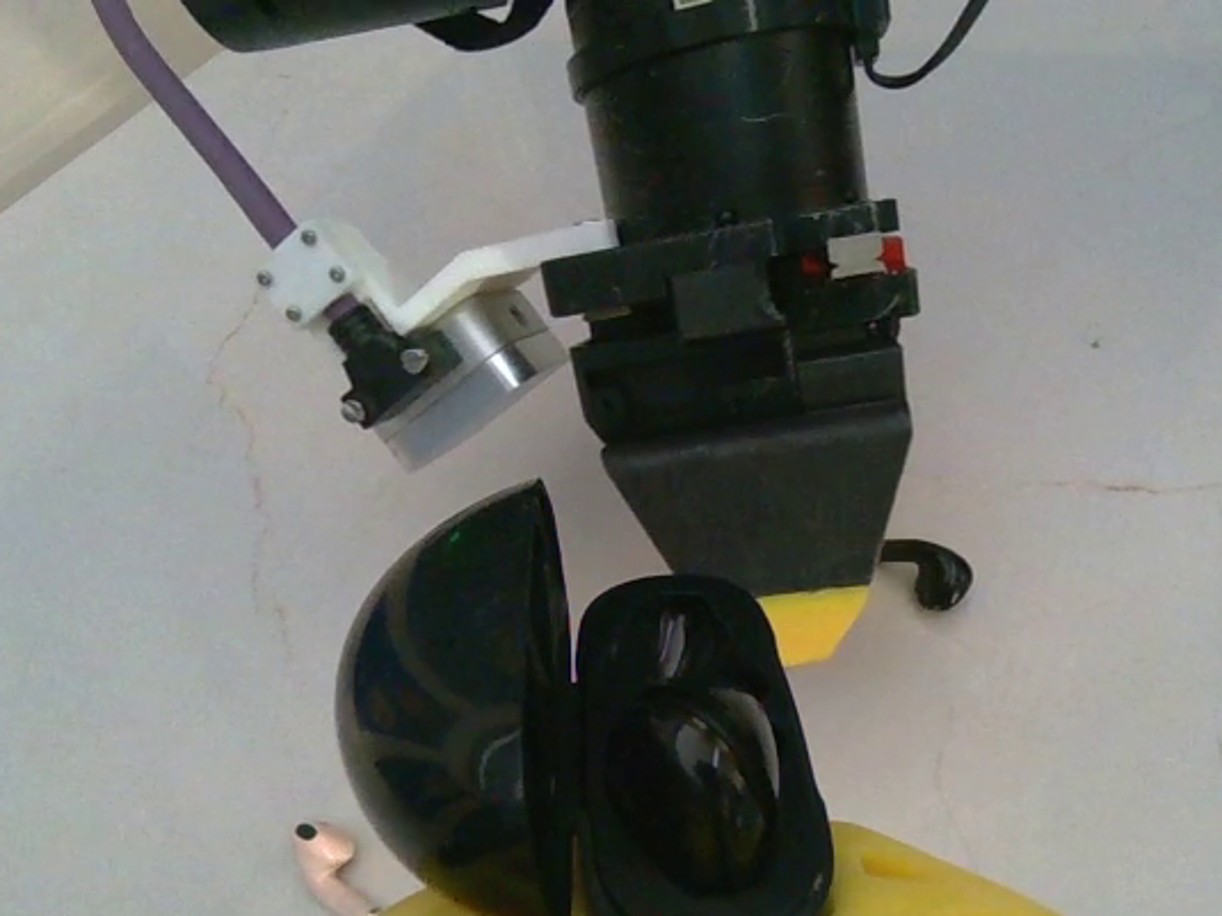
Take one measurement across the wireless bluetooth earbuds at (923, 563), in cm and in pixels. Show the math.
True span ≈ 2.3 cm
Opposite edges: (900, 540), (961, 601)
Apparent span = √((961 − 900)² + (601 − 540)²) = 86 px
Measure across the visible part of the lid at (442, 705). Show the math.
True span ≈ 2.0 cm
Opposite edges: (336, 705), (569, 705)
Apparent span = 569 − 336 = 233 px
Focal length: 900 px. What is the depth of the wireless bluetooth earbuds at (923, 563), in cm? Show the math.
Depth = focal length × true span / apparent span = 900 × 2.3 / 86 = 24.1 cm
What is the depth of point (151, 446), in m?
0.344
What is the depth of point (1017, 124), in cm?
37.5
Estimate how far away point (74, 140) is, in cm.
53.8
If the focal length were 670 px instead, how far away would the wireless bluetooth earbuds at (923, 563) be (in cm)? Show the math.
Depth = focal length × true span / apparent span = 670 × 2.3 / 86 = 17.9 cm
